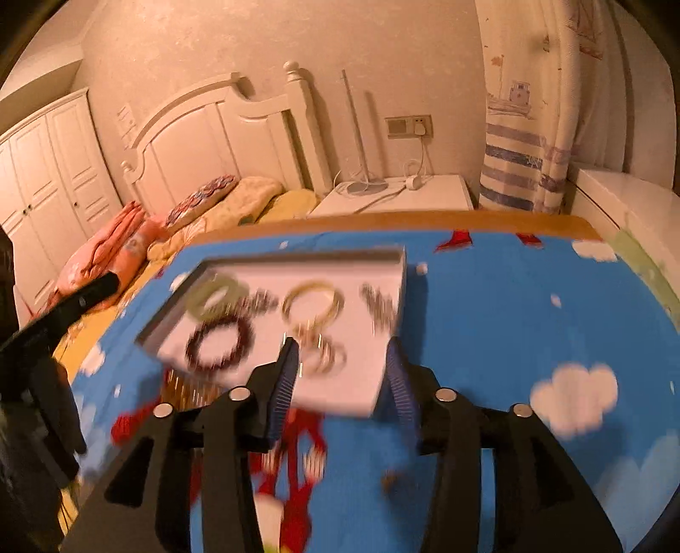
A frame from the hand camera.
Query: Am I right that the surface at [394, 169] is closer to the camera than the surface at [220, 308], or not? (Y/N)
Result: N
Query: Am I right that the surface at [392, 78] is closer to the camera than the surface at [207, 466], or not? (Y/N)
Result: N
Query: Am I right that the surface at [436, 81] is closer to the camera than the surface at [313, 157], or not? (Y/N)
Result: Y
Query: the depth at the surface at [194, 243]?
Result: ~497 mm
